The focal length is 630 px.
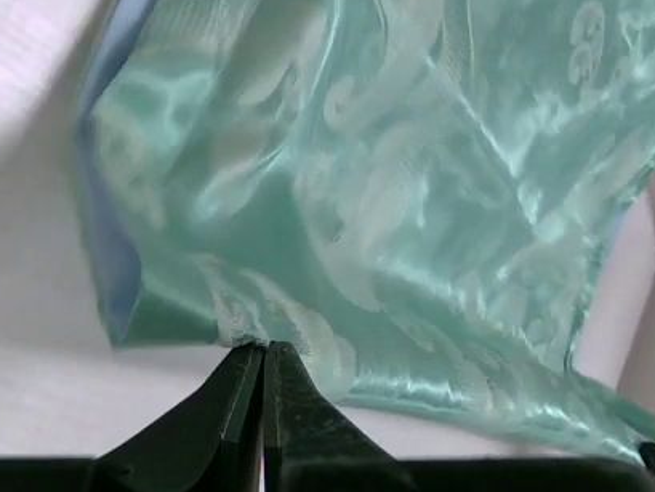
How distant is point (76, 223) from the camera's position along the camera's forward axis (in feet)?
0.528

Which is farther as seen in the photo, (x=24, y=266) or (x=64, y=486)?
(x=24, y=266)

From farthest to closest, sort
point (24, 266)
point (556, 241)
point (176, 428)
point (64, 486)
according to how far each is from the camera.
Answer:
point (556, 241) > point (24, 266) > point (176, 428) > point (64, 486)

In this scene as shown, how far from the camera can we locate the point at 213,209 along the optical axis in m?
0.199

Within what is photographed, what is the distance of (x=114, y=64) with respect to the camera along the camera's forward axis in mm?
164

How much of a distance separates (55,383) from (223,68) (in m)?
0.106

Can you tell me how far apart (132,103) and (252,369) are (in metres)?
0.086

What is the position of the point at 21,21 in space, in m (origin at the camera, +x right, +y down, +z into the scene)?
(-0.071, -0.052, 0.143)

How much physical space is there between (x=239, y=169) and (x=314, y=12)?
5.9 centimetres

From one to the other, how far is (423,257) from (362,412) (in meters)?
0.083

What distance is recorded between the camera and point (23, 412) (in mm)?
157

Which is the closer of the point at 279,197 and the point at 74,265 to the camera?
the point at 74,265

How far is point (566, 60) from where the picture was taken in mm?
366

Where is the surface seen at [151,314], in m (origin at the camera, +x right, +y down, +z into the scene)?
(-0.046, 0.018, 0.161)

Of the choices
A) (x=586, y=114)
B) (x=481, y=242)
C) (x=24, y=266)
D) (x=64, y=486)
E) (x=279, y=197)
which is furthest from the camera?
(x=586, y=114)

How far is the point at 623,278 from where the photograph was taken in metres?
0.713

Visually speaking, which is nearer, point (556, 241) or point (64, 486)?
point (64, 486)

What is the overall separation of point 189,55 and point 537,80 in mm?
235

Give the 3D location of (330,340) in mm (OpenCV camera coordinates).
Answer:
(1, 38, 251)

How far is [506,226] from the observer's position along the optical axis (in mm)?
381

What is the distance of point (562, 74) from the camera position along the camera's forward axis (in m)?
0.369

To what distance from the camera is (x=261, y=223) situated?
22.0 centimetres

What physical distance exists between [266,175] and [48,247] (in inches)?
3.17
